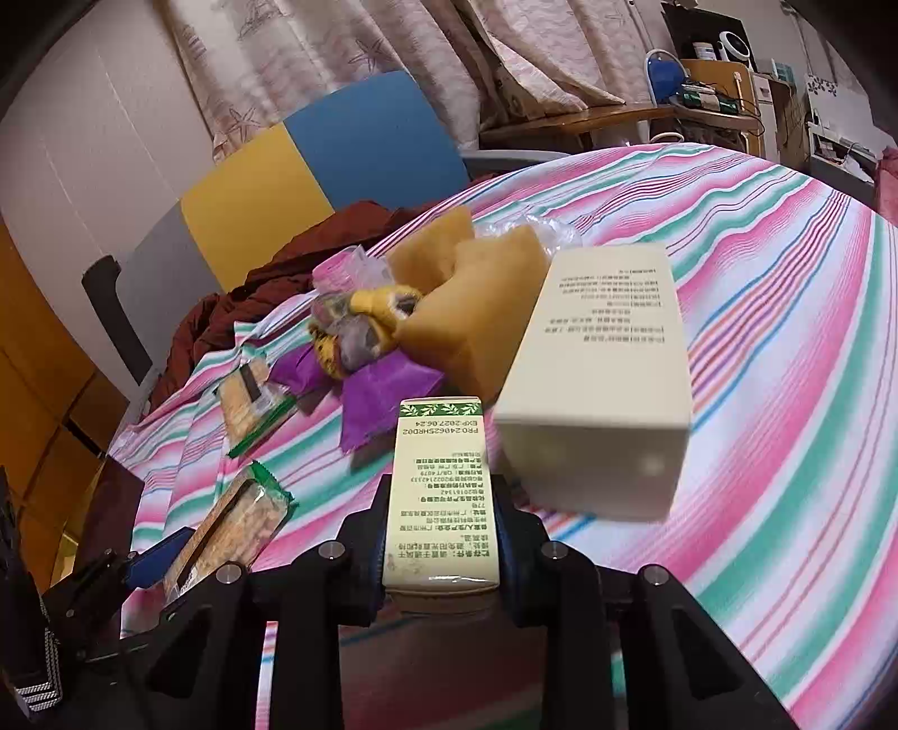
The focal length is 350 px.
What horizontal direction, left or right, takes the green-printed box at [441, 500] to the cream box at [604, 377] in this picture?
=> right
Determine whether the cream box at [604, 377] is down or up from the green-printed box at [441, 500] in the image.
=> up
Can you confirm whether the green-printed box at [441, 500] is wider than 73 millimeters? (yes/no)
=> no
